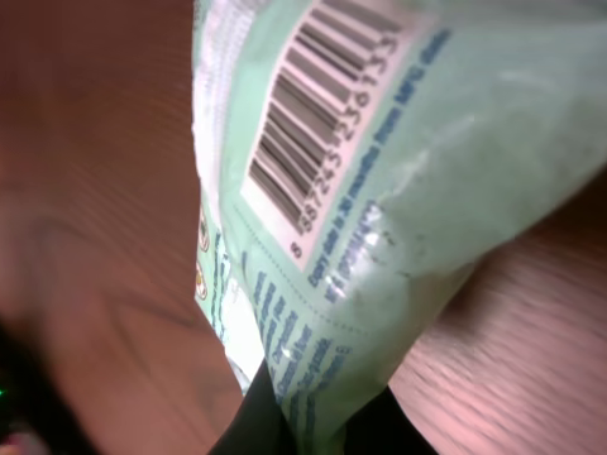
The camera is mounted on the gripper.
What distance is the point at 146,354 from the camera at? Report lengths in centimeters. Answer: 25.9
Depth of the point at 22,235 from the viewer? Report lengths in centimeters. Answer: 35.9
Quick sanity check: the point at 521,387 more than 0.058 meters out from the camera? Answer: Yes
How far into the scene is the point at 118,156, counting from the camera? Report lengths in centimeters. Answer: 22.8
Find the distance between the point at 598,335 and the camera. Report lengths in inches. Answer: 3.9
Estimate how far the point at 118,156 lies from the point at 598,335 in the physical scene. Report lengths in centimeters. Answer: 22.7
